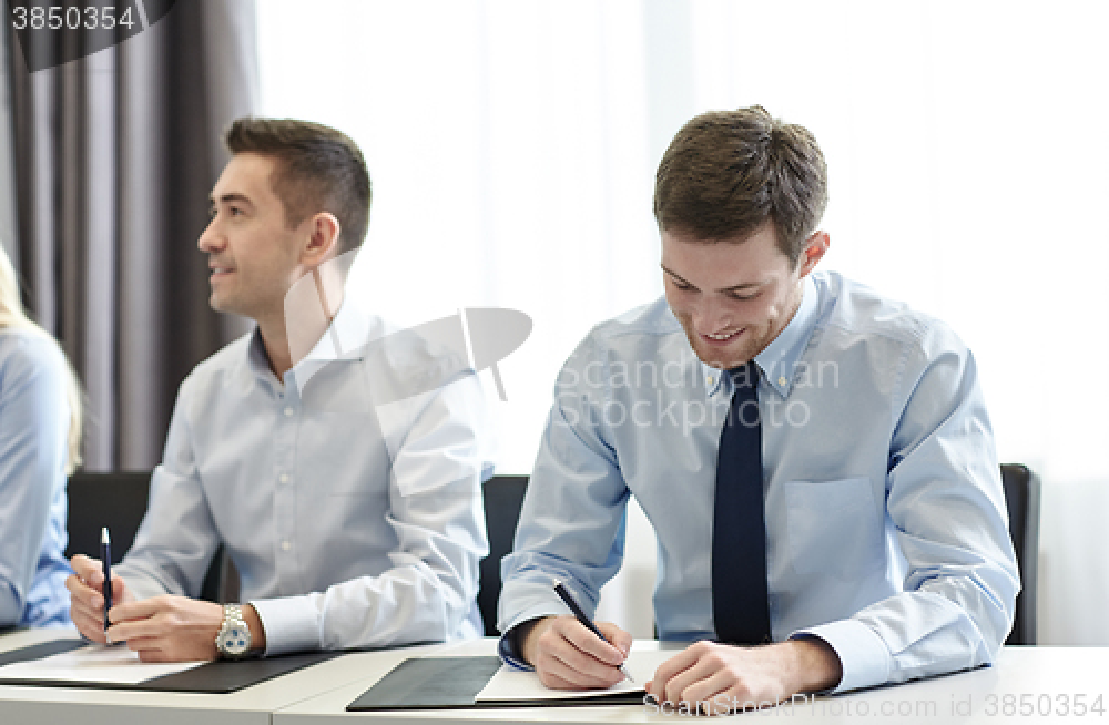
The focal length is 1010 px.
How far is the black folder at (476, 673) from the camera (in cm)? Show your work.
Edge pixels: (354, 699), (644, 692)
Physical size ≈ 31.2 cm
Size in pixels = sqrt((644 - 354)^2 + (699 - 692)^2) = 290 px
Distance from the camera = focal length * physical size / size in pixels = 1010 * 31.2 / 290 = 108.7 cm
